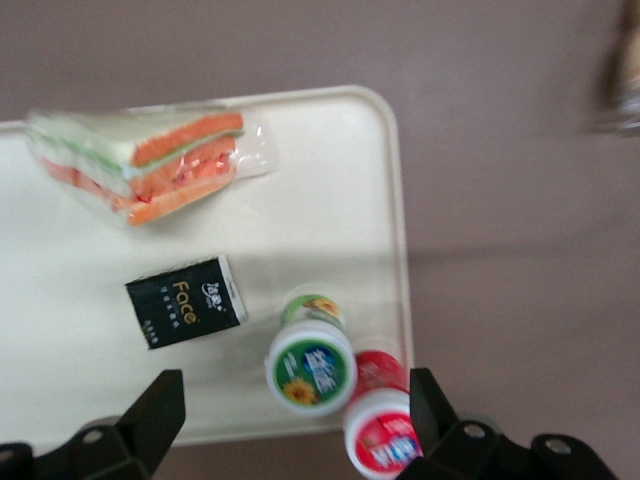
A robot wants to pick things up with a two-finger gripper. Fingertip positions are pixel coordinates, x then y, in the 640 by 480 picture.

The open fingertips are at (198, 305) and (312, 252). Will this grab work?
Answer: No

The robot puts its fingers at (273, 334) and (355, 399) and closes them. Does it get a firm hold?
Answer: No

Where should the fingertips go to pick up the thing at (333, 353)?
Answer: [[256, 348], [367, 353]]

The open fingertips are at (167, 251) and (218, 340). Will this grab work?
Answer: No

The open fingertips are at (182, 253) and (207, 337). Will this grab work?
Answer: Yes

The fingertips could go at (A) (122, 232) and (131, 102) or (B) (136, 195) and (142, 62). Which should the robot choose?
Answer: A

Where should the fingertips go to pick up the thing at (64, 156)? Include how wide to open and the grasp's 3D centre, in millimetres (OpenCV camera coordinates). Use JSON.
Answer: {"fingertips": [[99, 102], [113, 227]], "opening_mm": 71, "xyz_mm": [-126, -43, 221]}

